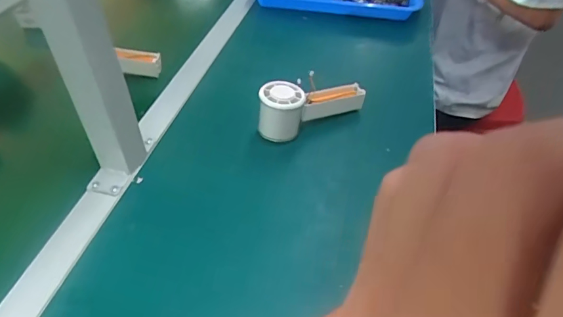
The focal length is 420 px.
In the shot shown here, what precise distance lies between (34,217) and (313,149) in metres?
0.608

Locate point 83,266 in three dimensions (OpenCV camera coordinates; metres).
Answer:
(-0.190, 0.103, 0.399)

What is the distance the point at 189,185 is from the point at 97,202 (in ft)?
0.340

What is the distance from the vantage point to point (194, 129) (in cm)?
55.5

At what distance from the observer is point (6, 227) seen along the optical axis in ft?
2.560

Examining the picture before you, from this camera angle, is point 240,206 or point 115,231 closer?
point 115,231

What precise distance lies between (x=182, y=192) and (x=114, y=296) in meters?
0.139

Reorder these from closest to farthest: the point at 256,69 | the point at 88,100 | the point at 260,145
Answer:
the point at 88,100 < the point at 260,145 < the point at 256,69

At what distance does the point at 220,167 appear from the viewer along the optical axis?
511 millimetres

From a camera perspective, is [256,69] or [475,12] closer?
[256,69]

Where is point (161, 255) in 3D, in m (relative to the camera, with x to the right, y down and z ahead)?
(-0.124, 0.100, 0.429)

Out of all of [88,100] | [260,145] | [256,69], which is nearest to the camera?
[88,100]

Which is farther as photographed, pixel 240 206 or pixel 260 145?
pixel 260 145

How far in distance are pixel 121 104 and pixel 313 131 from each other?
23.8 cm

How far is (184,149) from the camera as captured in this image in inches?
20.84

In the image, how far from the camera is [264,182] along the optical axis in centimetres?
49.4

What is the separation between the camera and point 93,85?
1.372 ft

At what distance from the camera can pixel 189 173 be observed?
1.667ft

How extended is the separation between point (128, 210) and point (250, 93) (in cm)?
27.8

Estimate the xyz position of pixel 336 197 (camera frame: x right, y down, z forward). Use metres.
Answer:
(0.063, 0.045, 0.475)

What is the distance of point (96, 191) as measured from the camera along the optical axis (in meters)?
0.476

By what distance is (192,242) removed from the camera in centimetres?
44.9

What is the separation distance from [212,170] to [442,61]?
1.981 ft
